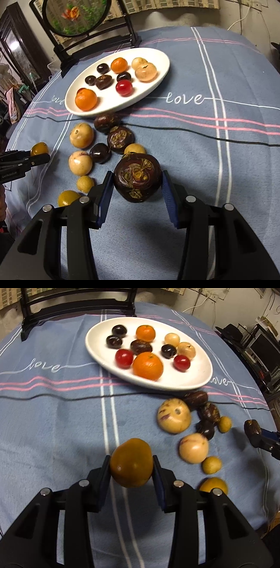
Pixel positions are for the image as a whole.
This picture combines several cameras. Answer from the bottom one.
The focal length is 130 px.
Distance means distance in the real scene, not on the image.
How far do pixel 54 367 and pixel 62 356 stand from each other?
33mm

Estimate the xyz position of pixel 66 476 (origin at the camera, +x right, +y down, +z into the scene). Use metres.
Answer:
(-0.081, 0.055, 0.123)

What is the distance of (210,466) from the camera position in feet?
0.502

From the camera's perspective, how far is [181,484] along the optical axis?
7.6 centimetres

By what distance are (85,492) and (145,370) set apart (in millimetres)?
158

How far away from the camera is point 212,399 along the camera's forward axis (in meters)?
0.226

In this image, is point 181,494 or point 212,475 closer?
point 181,494

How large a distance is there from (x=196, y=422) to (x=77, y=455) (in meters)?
0.177

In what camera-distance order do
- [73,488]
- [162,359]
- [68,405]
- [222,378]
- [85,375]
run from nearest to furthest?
[73,488], [68,405], [85,375], [162,359], [222,378]

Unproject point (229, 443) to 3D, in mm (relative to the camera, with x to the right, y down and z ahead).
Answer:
(158, 29, 194)

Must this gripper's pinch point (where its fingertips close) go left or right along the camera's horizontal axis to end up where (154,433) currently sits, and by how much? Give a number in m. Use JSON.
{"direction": "right", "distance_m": 0.028}

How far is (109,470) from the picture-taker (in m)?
0.098

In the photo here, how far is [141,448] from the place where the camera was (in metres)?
0.103

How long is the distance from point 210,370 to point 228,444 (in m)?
0.139

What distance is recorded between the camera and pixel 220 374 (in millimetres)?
271

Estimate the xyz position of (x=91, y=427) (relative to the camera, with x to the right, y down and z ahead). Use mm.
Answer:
(-61, -1, 156)

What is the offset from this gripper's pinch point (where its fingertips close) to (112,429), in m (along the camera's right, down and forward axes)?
(-0.025, -0.030, 0.032)

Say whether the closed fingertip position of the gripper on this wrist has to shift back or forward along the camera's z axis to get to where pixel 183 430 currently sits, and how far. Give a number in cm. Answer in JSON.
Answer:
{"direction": "forward", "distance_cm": 3.2}

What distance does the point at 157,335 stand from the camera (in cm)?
27.0

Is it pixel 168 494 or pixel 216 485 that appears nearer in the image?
pixel 168 494

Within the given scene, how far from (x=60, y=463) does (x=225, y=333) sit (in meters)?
1.408

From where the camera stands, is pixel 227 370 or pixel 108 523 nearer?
pixel 108 523

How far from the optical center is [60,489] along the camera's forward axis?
0.380 feet

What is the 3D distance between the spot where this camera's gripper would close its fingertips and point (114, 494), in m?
0.045

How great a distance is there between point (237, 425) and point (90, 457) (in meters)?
0.268

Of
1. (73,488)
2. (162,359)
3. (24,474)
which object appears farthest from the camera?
(162,359)

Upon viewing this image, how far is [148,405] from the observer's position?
0.611 ft
